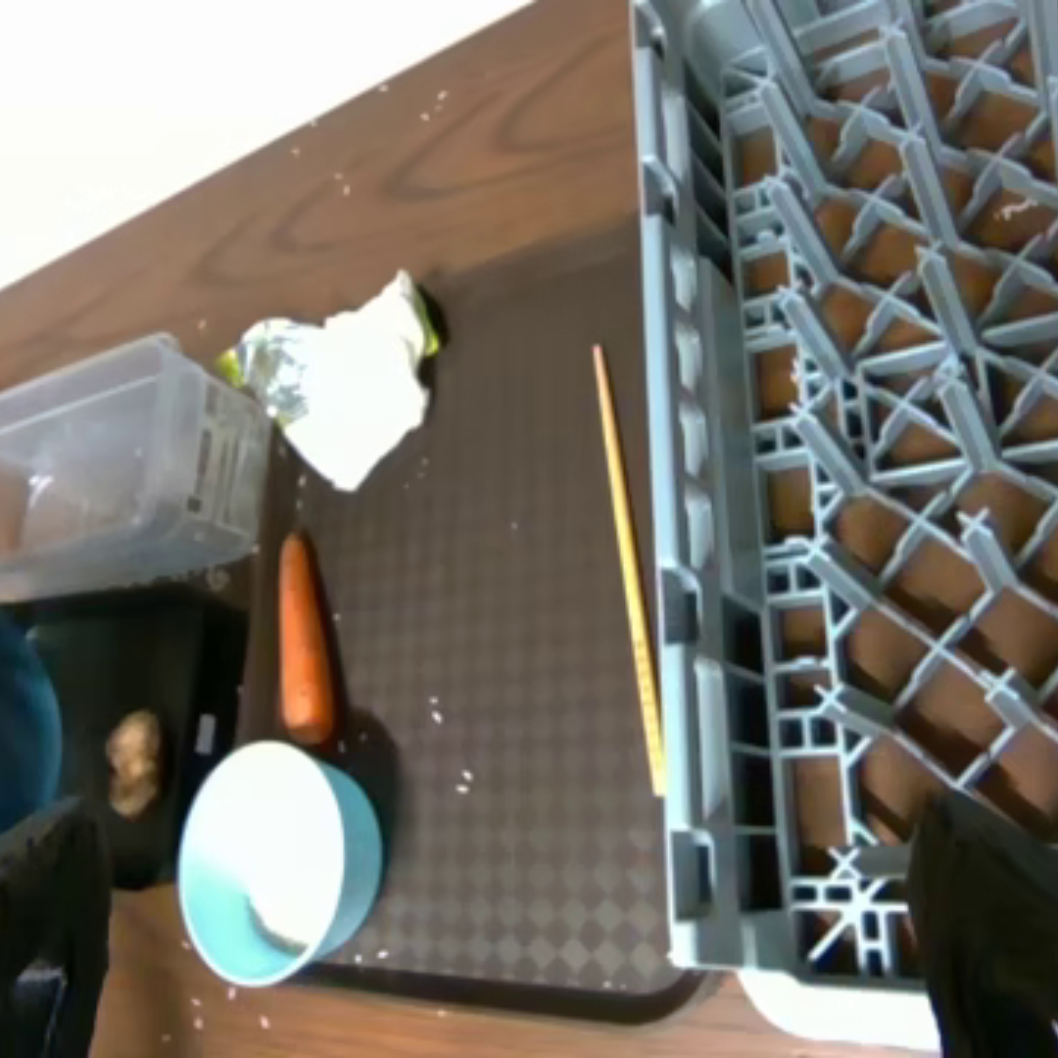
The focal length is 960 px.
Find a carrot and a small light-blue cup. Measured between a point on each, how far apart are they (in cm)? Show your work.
Carrot: at (301, 606), depth ≈ 57.0 cm
Small light-blue cup: at (274, 803), depth ≈ 52.7 cm
Difference in the image plane ≈ 10.6 cm
Depth difference = 57.0 − 52.7 = 4.3 cm
Total distance = √(difference in the image plane² + depth difference²) = √(10.6² + 4.3²) = 11.4 cm
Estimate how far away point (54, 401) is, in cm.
68.5
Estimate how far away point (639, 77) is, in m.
0.438
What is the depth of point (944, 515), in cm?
39.7
